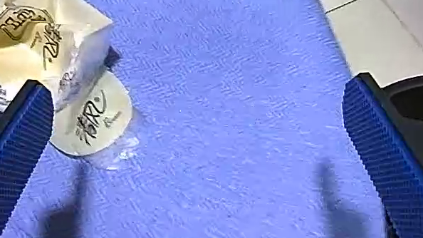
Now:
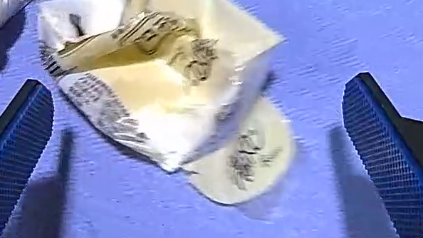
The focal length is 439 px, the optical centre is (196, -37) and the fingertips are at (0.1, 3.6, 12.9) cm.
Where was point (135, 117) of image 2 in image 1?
[4, 88]
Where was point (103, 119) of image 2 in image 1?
out of view
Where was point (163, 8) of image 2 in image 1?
[25, 3]
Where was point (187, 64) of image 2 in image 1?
[43, 45]
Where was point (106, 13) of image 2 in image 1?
out of view
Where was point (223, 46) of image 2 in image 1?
[66, 28]
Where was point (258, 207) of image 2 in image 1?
[102, 159]
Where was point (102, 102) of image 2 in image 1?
out of view
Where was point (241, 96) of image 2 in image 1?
[82, 68]
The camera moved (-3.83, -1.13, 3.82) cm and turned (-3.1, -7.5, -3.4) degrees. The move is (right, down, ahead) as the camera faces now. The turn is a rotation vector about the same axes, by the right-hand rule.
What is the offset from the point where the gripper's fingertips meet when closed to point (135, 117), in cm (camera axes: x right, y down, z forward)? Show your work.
Same point in image 1: (4, 88)
Lens distortion: too large to triangulate
Depth by eye ≈ 12.7 cm
Right of the camera ≈ -1.9 cm
Down from the camera ≈ 4.7 cm
Offset = (right, down, depth) - fingertips = (-1.9, 4.7, 12.7) - (0.1, 3.6, 12.9) = (-2.0, 1.1, -0.2) cm
Would the fingertips close on that exact spot? yes
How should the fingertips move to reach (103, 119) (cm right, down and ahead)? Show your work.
Same point in image 1: out of view, so can't triangulate
Depth by eye ≈ 12.6 cm
Right of the camera ≈ -2.9 cm
Down from the camera ≈ 4.8 cm
Offset = (right, down, depth) - fingertips = (-2.9, 4.8, 12.6) - (0.1, 3.6, 12.9) = (-3.0, 1.2, -0.3) cm
Would the fingertips close on that exact spot? maybe
